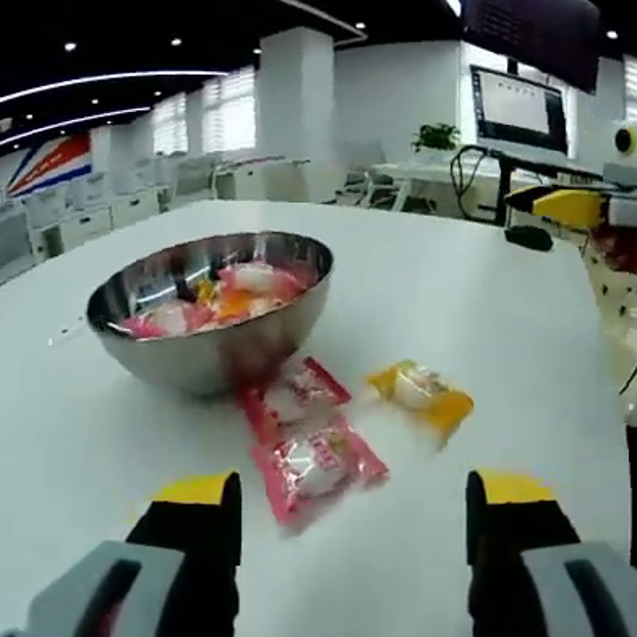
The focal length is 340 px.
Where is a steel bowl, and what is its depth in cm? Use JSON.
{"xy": [211, 307], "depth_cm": 26.8}
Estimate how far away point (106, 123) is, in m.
4.908
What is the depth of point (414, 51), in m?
3.771
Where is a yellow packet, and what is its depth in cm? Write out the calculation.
Location: (422, 393)
Edge pixels: (407, 409), (436, 373)
Size in pixels = √((436 − 407)² + (409 − 373)²) = 46 px
Physical size ≈ 3.2 cm
Distance from the camera = focal length × physical size / size in pixels = 340 × 3.2 / 46 = 23.7 cm
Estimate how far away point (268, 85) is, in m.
3.626
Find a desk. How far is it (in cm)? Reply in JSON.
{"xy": [428, 172], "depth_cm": 201.0}
